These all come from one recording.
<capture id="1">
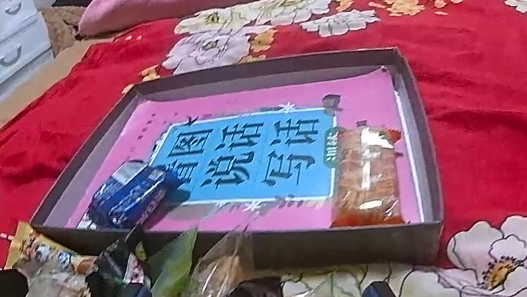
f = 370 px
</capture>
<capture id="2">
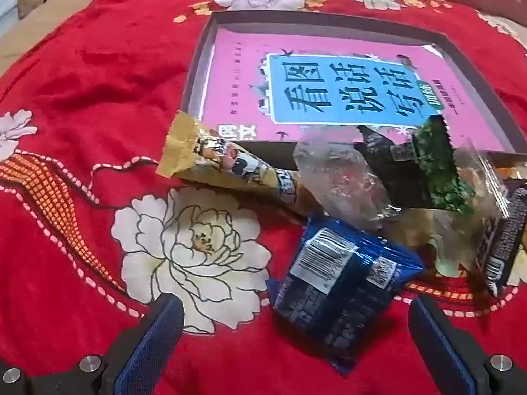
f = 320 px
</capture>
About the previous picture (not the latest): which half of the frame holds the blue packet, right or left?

Left.

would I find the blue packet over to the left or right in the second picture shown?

Right.

